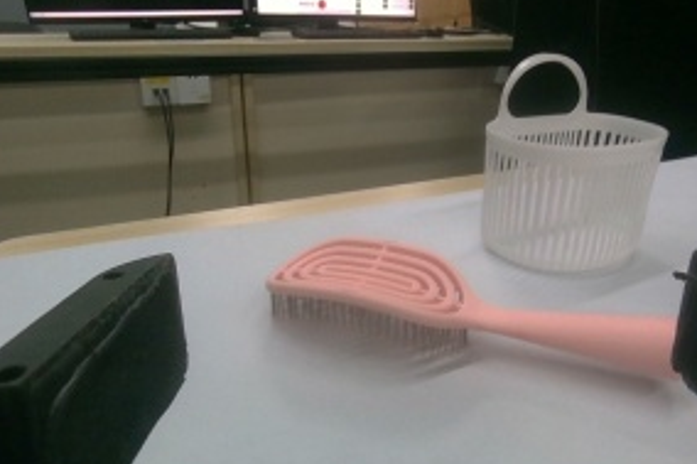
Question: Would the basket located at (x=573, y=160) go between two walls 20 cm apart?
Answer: Yes.

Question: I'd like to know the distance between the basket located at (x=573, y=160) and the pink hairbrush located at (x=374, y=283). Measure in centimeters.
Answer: ~15.2 cm.

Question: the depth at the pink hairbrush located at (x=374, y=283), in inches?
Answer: ~11.6 in.

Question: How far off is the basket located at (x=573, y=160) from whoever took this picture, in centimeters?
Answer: ~33.7 cm.

